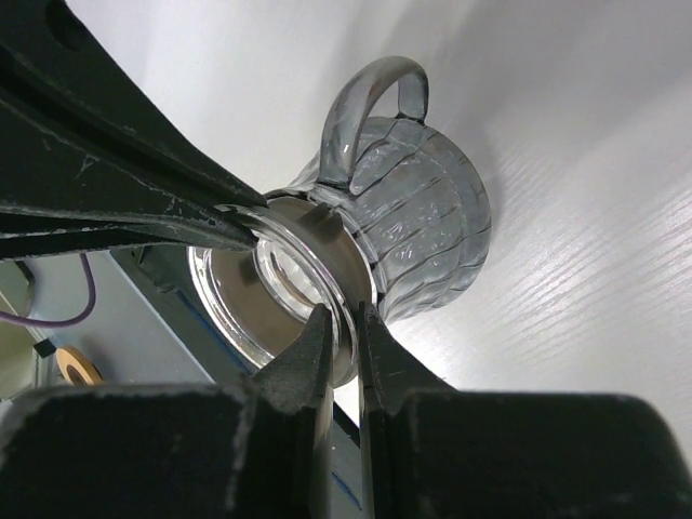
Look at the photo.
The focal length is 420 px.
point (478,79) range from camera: 0.193m
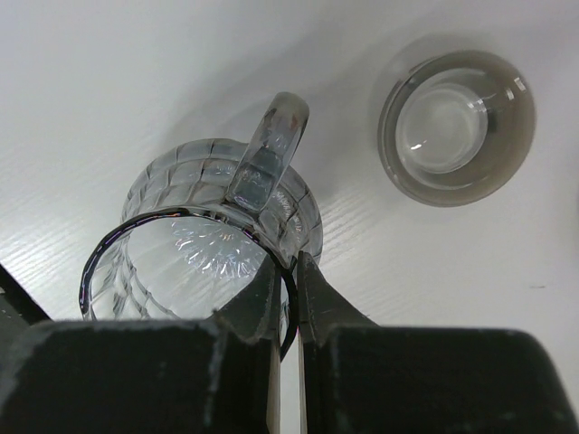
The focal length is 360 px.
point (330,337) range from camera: 0.035m
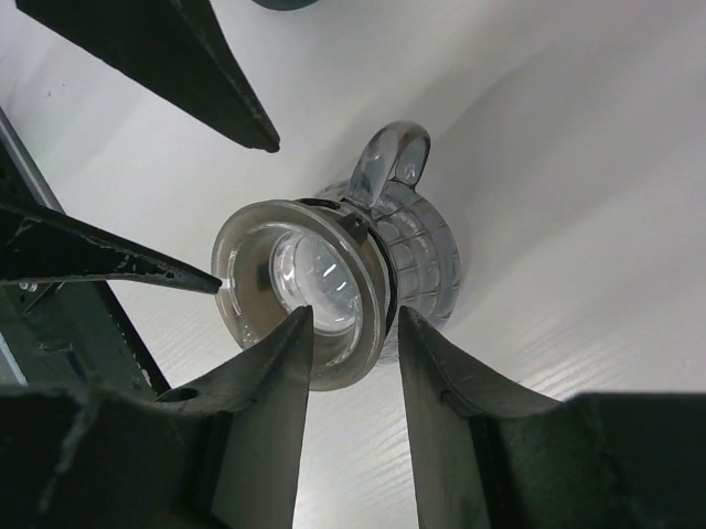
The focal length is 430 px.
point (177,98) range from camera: 0.136m
